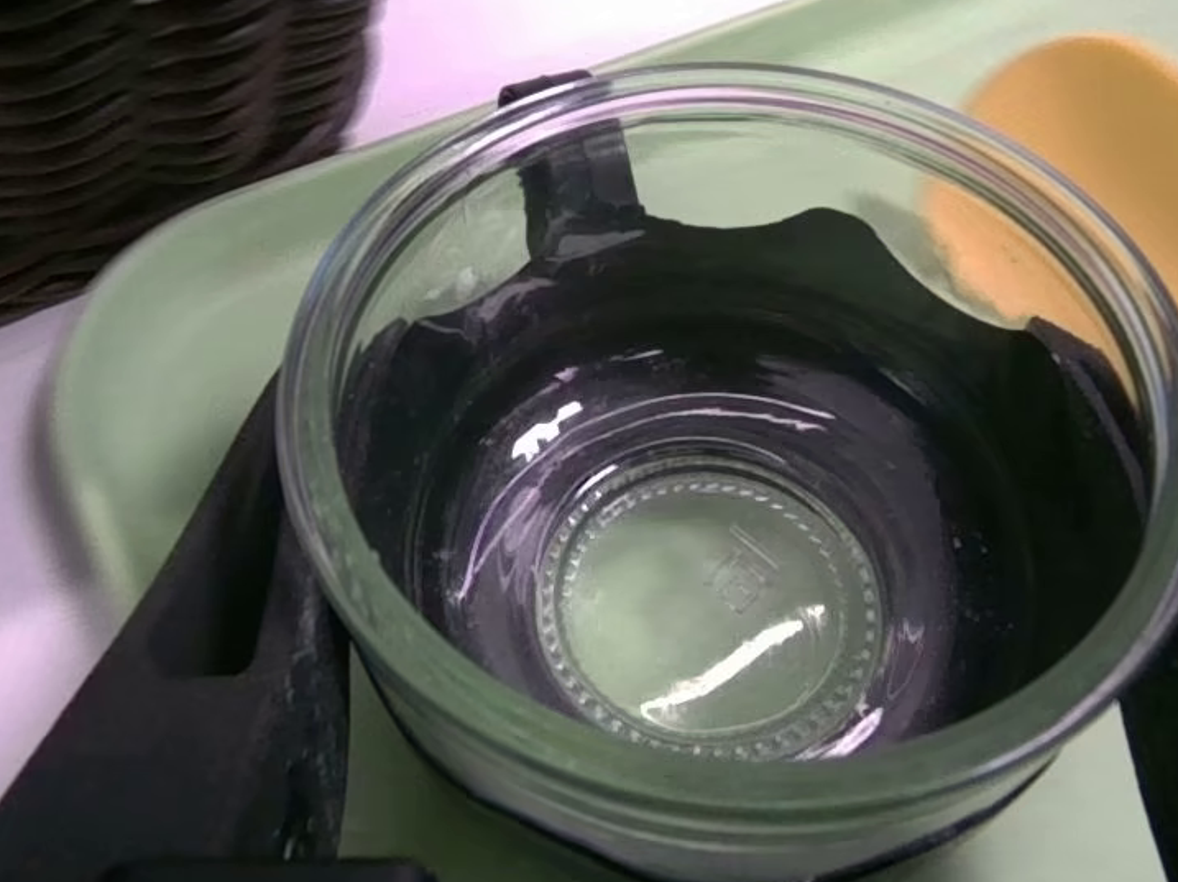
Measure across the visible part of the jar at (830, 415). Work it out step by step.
Real size: about 7.8 cm
Endpoints: (367, 669), (1134, 249)
Size in pixels = sqrt((1134 - 367)^2 + (669 - 249)^2) = 874 px
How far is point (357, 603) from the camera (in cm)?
8.0
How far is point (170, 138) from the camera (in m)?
0.14
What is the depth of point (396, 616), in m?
0.08
